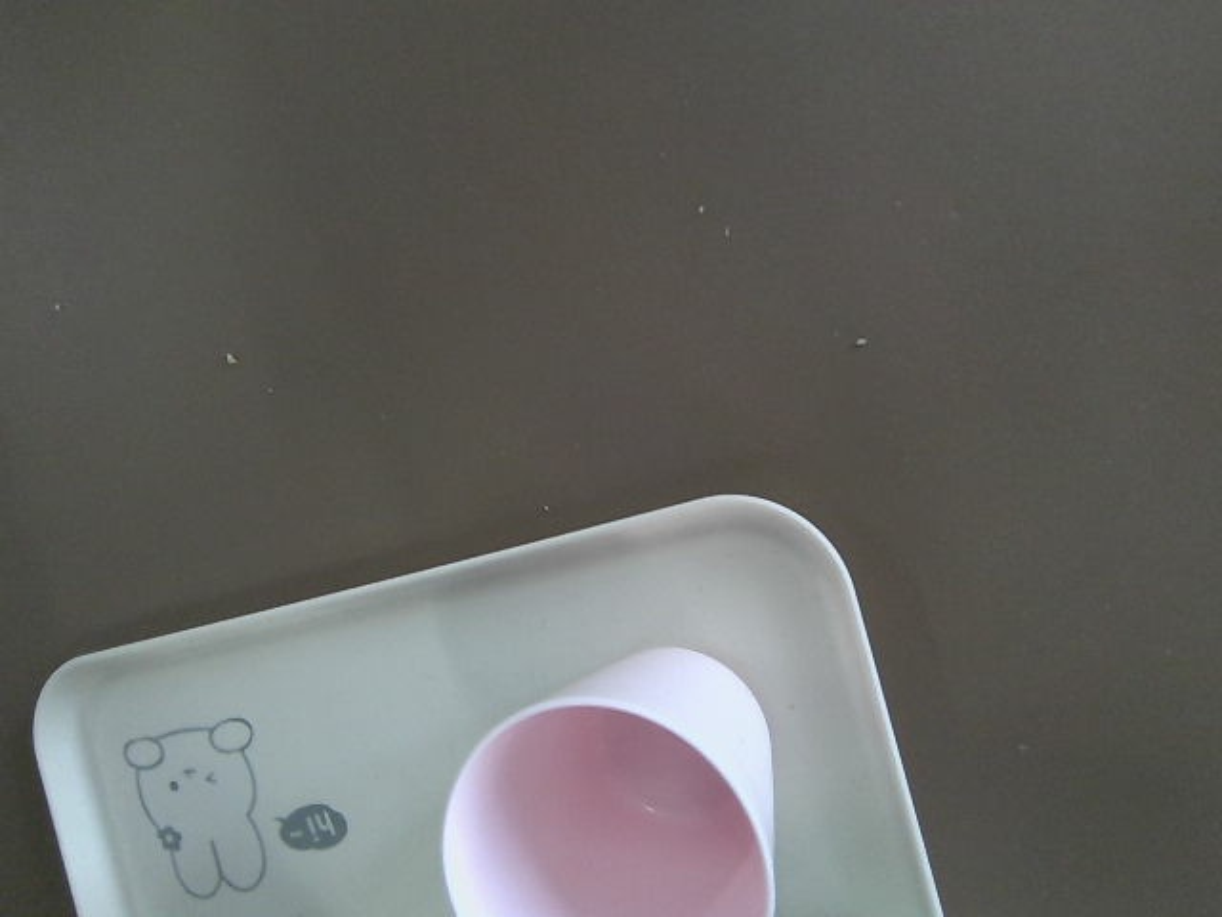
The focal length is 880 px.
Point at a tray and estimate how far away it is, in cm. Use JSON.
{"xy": [252, 765], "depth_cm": 31.7}
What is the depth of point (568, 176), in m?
0.272
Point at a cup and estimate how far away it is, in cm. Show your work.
Pixel: (617, 801)
Edge pixels: (457, 782), (772, 782)
Size in the image = 772 - 457 = 315 px
Real size ≈ 9.0 cm
Distance = focal length · real size / size in the image = 880 · 9.0 / 315 = 25.1 cm
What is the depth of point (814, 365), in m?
0.255
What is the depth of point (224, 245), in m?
0.308
